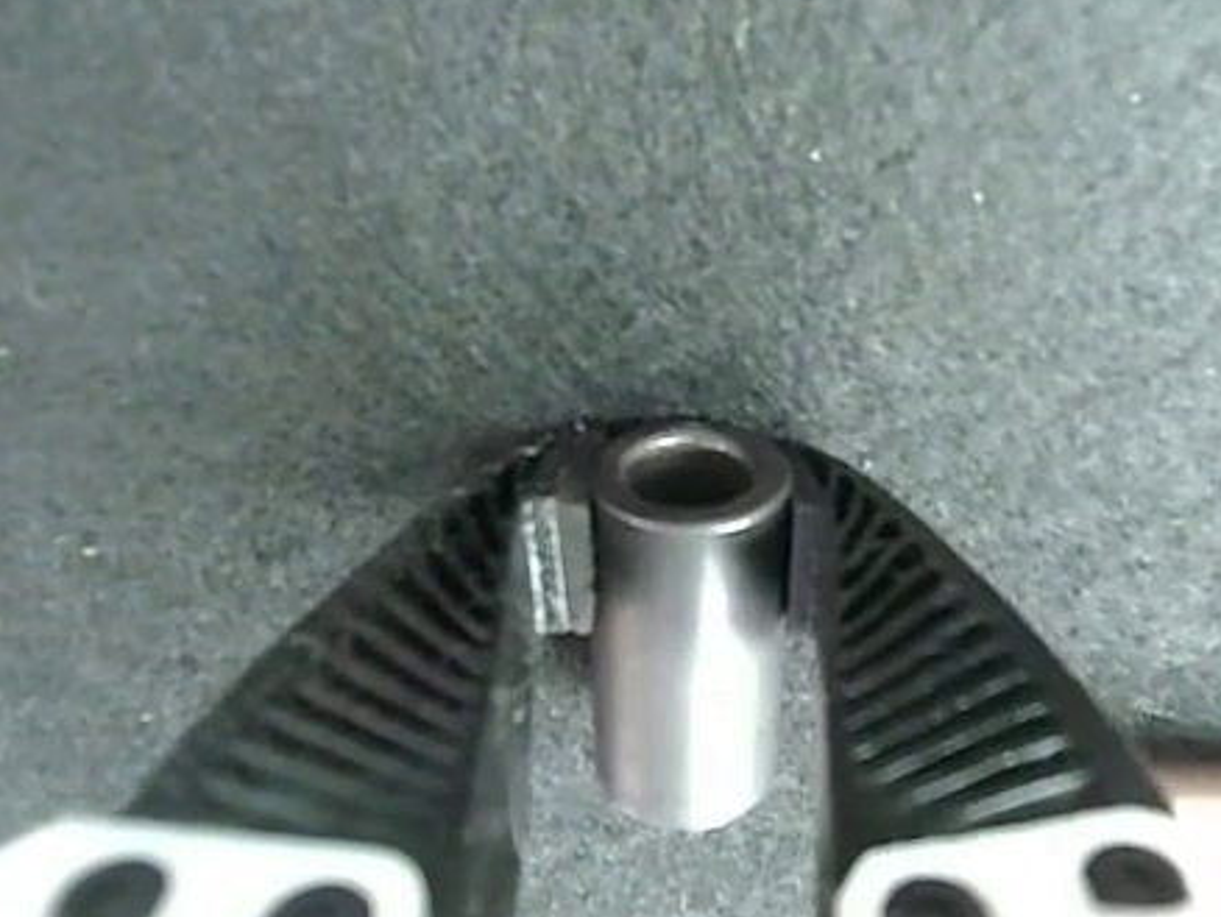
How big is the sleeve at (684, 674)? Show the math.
Actual size ≈ 4.1 cm
Opposite edges: (677, 828), (696, 425)
Apparent size = √((696 - 677)² + (828 - 425)²) = 403 px
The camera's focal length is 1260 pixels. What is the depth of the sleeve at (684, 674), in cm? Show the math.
Distance = focal length × actual size / apparent size = 1260 × 4.1 / 403 = 12.8 cm
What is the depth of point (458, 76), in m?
0.119
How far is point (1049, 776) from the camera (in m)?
0.087
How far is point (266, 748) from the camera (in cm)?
8.9
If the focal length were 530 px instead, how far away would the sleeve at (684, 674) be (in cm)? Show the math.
Distance = focal length × actual size / apparent size = 530 × 4.1 / 403 = 5.4 cm
